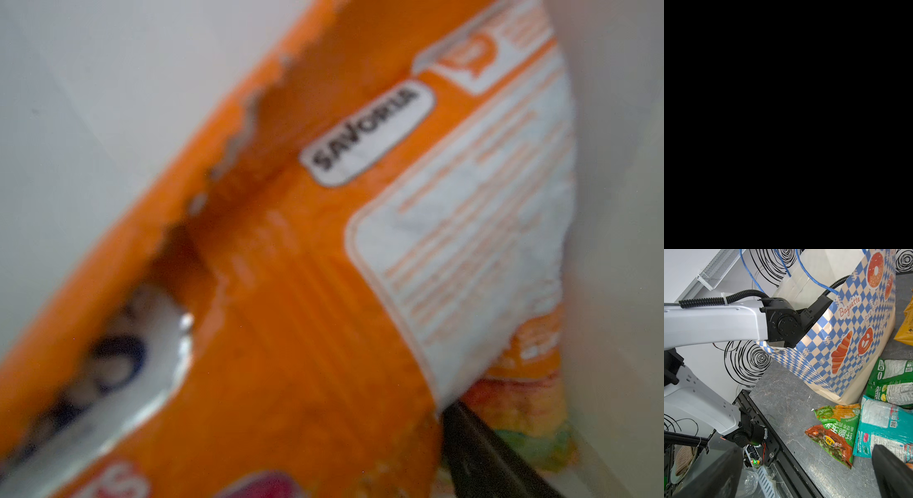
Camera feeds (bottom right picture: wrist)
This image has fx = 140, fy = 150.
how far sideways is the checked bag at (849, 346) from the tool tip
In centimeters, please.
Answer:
8.3 centimeters to the right
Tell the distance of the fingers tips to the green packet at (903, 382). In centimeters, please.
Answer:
29.3 centimeters
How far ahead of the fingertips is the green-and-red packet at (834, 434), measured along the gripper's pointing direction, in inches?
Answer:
6.6 inches
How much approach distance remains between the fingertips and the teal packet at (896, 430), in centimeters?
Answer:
12.5 centimeters
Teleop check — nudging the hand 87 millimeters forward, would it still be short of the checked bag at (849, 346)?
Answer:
yes
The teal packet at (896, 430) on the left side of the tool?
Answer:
no
